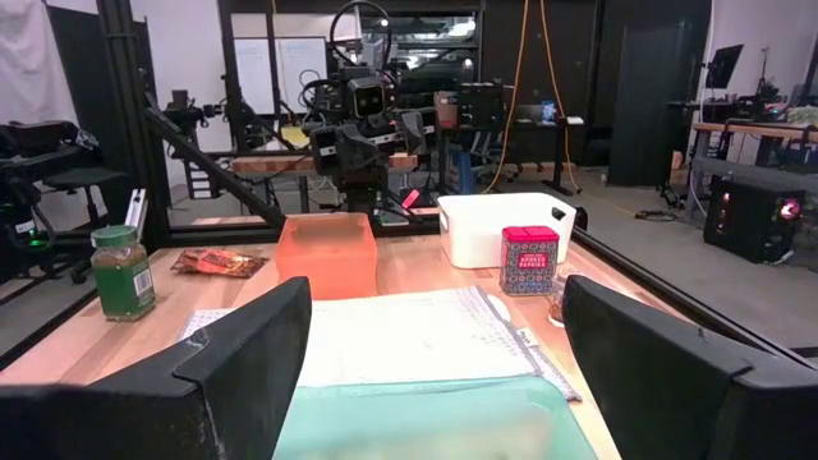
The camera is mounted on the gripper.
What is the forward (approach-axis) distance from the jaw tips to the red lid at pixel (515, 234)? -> Approximately 0.396 meters
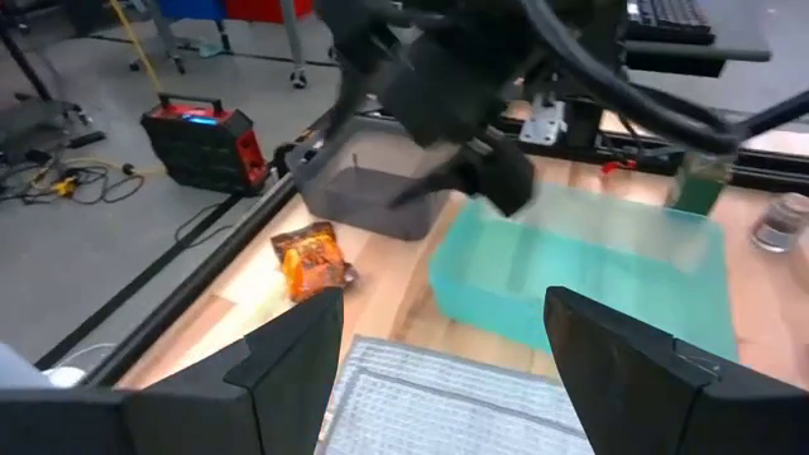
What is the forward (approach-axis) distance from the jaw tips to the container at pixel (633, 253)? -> Approximately 0.340 meters
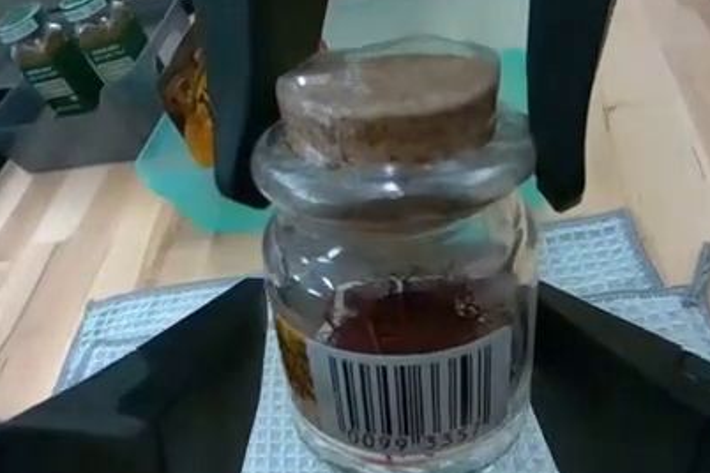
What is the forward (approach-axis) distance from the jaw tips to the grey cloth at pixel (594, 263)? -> Approximately 0.169 meters
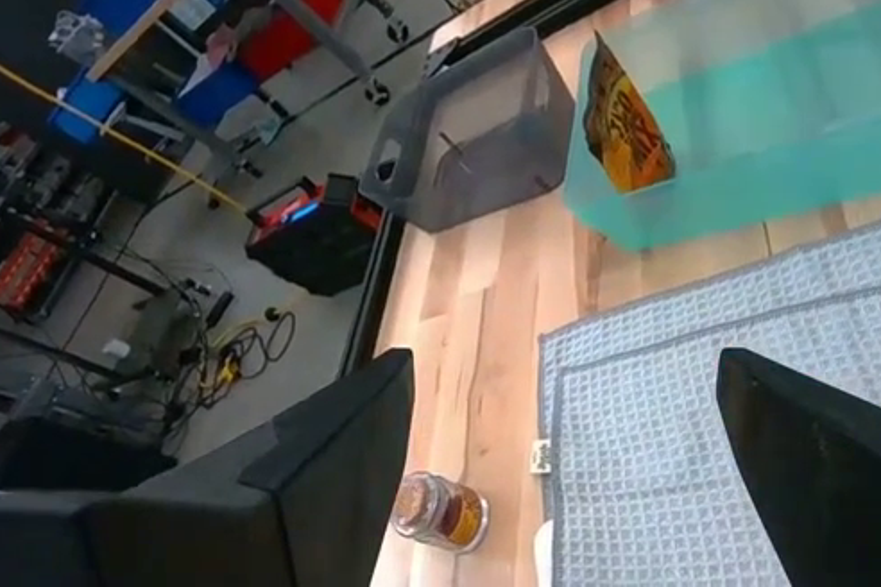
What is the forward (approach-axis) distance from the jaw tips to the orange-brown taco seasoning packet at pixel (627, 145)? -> Approximately 0.301 meters
